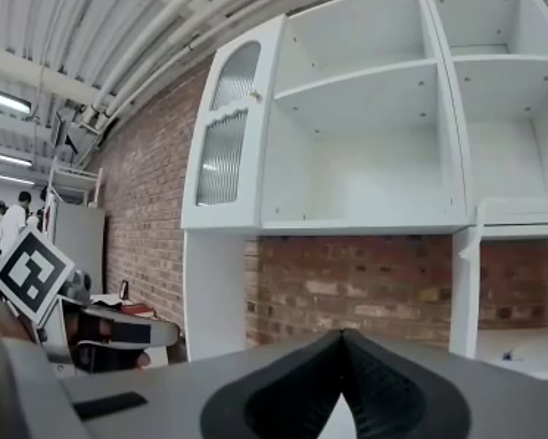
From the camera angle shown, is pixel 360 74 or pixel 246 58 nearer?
pixel 360 74

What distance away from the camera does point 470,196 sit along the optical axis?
0.831 ft

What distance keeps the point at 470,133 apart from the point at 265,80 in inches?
22.64

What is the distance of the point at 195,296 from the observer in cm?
68.4

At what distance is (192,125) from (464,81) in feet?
4.809

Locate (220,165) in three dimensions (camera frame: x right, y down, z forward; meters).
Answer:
(-0.146, -0.141, 0.606)

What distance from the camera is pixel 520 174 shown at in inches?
13.15

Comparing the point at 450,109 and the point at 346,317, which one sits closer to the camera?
the point at 450,109

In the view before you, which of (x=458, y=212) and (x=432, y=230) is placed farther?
(x=432, y=230)

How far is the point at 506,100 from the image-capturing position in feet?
1.009

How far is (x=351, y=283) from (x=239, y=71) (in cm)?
75.2

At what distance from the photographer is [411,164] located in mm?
524

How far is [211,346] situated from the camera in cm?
70.4

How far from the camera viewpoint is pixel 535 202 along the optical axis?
18.9 centimetres

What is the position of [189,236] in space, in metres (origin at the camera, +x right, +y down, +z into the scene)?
(-0.254, 0.049, 0.685)

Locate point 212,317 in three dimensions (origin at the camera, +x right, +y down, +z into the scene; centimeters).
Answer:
(-21.2, 31.7, 72.7)

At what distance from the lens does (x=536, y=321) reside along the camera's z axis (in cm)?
29.4

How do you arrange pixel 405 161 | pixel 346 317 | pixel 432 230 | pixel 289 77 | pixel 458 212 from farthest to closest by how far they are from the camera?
pixel 346 317 > pixel 289 77 > pixel 405 161 > pixel 432 230 > pixel 458 212

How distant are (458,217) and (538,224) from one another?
136mm

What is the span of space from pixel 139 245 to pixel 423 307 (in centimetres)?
187.8

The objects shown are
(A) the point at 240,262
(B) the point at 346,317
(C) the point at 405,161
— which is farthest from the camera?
(A) the point at 240,262

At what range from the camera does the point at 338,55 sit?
66.3 centimetres

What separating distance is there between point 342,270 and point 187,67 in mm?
1927
